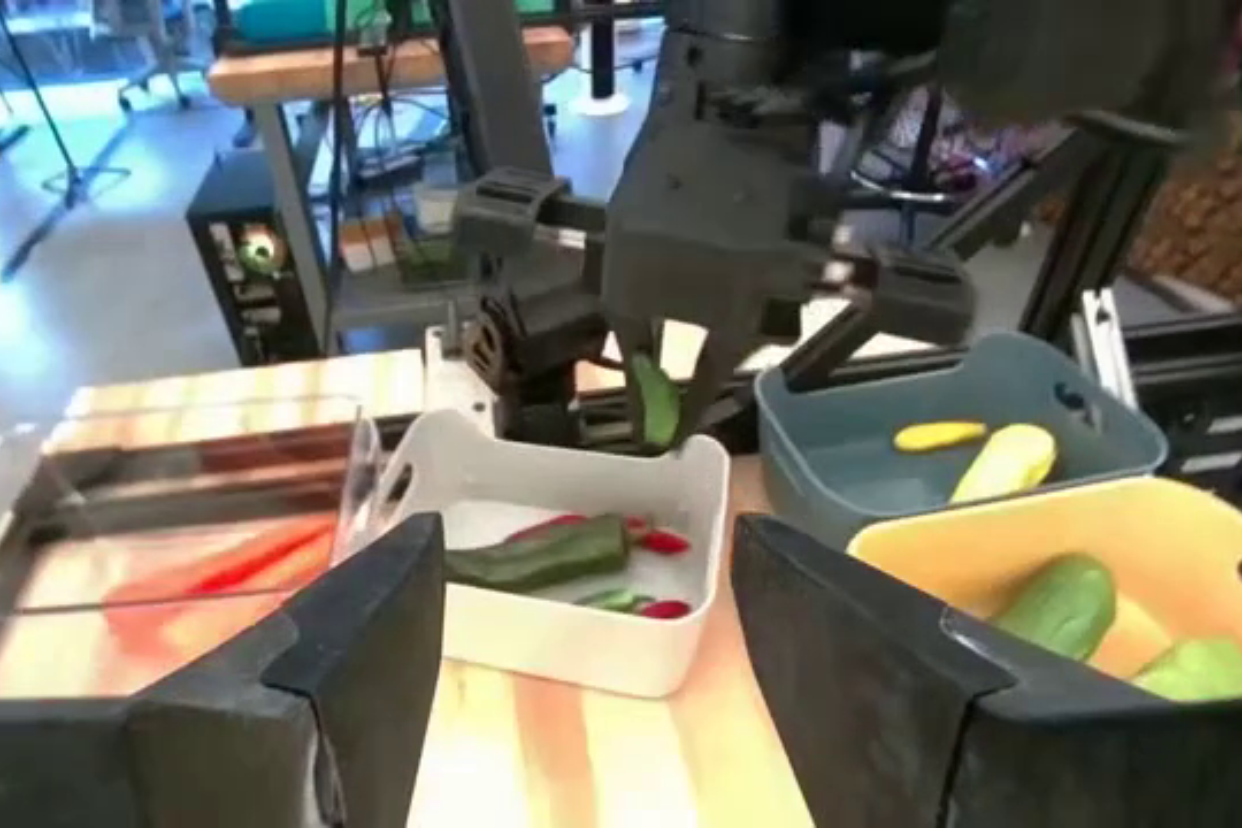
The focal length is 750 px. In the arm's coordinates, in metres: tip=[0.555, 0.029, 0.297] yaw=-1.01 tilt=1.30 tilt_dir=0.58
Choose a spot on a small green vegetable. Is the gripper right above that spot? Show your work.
Small green vegetable: at (1056, 617)
Where the gripper would land: below the picture
Error right in the picture ≈ 0.247 m
Error up in the picture ≈ 0.173 m
Picture right, in the arm's axes = (cos(yaw), sin(yaw)) = (cos(-1.01), sin(-1.01)) = (0.532, -0.847)
Picture up, in the arm's axes = (-sin(yaw), cos(yaw)) = (0.847, 0.532)
Move = error right * picture right + error up * picture up = 0.247 * (0.532, -0.847) + 0.173 * (0.847, 0.532) = (0.278, -0.117) m
Goal = tip + move = (0.555, 0.029) + (0.278, -0.117) = (0.833, -0.088) m
Length of the move = sqrt(0.278^2 + (-0.117)^2) = 0.302 m
Lined up (within 0.02 m)? 0.302 >= 0.02, so no
